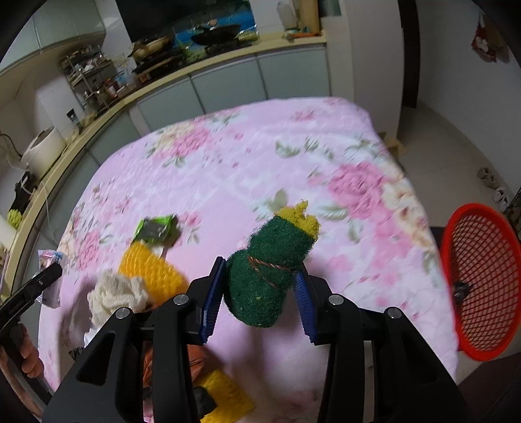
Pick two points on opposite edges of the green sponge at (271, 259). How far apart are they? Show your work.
True size: about 3.1 cm
Endpoints: (245, 247), (298, 273)
Size in pixels = sqrt((298 - 245)^2 + (273 - 247)^2) = 59 px
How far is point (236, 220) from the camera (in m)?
0.21
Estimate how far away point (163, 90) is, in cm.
86.4
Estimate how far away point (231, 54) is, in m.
0.78
